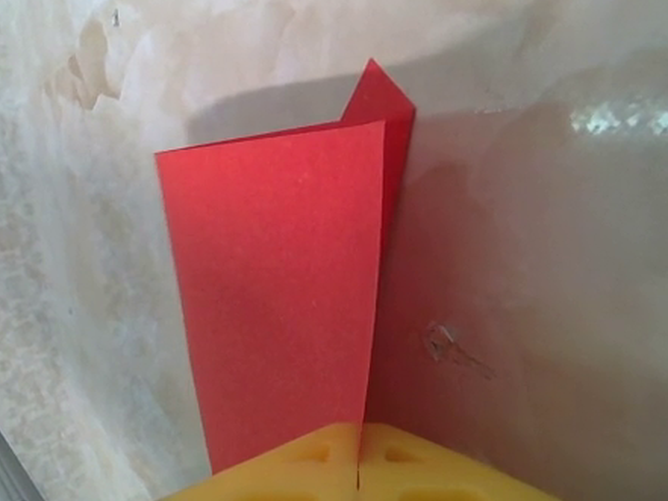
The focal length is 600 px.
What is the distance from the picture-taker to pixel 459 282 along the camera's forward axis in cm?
9.4

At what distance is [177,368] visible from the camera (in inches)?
7.55

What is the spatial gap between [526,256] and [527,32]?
0.03 meters

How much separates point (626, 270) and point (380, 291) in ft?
0.15

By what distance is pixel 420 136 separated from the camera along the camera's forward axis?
0.309ft

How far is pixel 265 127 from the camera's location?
0.415ft

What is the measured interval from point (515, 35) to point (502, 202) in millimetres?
23

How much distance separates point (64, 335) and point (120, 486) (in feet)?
0.25

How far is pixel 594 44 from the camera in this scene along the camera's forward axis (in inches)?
2.75

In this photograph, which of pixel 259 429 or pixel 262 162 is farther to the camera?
pixel 259 429

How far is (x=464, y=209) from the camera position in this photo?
0.297 ft

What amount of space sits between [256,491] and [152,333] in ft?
0.47

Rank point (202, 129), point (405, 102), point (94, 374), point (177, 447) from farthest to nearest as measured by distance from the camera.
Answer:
1. point (94, 374)
2. point (177, 447)
3. point (202, 129)
4. point (405, 102)

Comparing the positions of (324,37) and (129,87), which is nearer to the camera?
(324,37)

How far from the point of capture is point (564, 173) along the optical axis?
0.08m

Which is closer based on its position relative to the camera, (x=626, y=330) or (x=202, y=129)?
(x=626, y=330)

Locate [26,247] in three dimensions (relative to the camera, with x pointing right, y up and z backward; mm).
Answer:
(-163, 2, -321)

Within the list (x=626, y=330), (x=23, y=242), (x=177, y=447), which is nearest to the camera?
(x=626, y=330)

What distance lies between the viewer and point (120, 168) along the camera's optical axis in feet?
0.64

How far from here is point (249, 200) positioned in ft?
0.43

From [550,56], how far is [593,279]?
2.9 centimetres

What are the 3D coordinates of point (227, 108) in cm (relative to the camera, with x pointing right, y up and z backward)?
(-2.4, 3.3, -13.6)

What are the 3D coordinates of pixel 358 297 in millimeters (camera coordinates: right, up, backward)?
(5, -9, -111)
